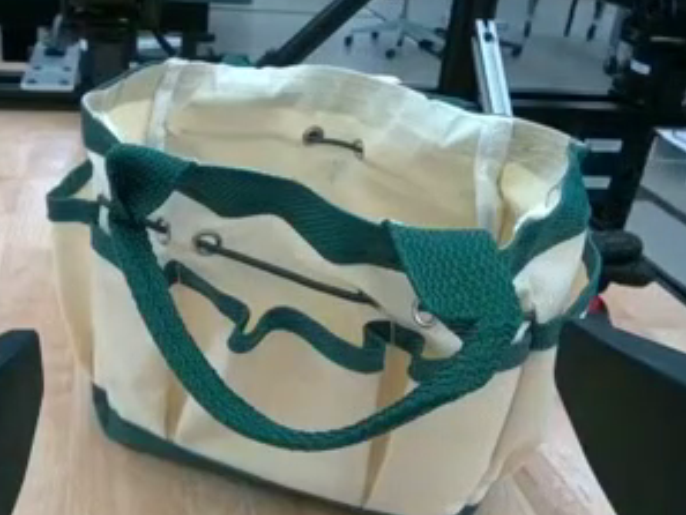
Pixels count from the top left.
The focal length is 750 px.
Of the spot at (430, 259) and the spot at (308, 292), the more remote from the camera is the spot at (308, 292).
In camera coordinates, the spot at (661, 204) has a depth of 3262 mm.
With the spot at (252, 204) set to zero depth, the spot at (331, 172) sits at 123 mm.
